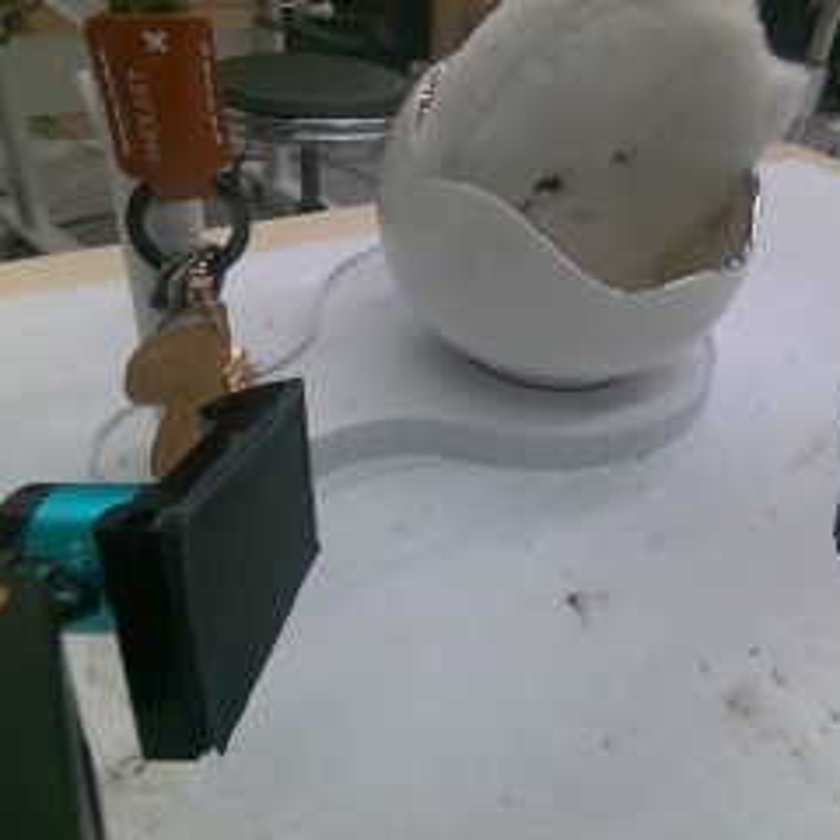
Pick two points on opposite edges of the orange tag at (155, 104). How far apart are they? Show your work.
Physical size ~ 2.3 cm
Edge pixels: (111, 112), (218, 94)
Size in pixels = sqrt((218 - 111)**2 + (112 - 94)**2) = 109 px
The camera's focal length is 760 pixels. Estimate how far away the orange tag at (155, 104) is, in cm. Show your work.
Distance from the camera = focal length * physical size / size in pixels = 760 * 2.3 / 109 = 16.0 cm
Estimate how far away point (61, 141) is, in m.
2.183
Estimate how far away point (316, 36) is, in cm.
234.0
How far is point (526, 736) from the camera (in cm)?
18.4
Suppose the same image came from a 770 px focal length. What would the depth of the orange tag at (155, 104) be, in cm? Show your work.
Distance from the camera = focal length * physical size / size in pixels = 770 * 2.3 / 109 = 16.2 cm
